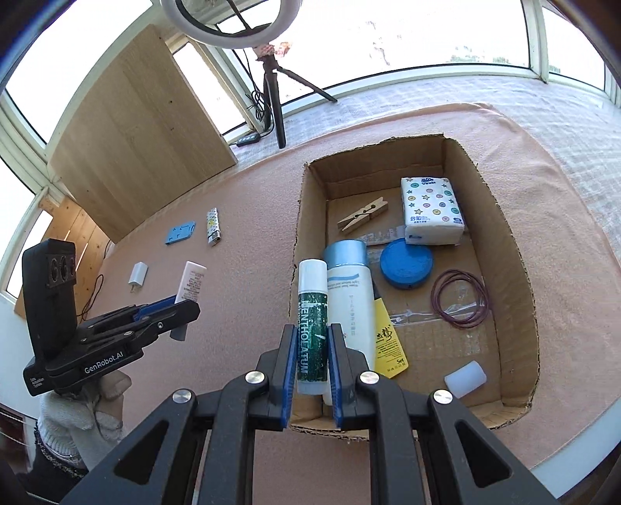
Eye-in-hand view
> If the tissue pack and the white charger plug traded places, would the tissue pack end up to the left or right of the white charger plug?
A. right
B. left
B.
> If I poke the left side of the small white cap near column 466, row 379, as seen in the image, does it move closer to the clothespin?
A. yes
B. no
B.
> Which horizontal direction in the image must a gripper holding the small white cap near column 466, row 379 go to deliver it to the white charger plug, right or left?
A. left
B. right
A.
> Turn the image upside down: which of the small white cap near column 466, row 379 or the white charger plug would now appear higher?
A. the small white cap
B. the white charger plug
A.
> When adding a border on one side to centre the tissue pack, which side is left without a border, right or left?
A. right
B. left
B.
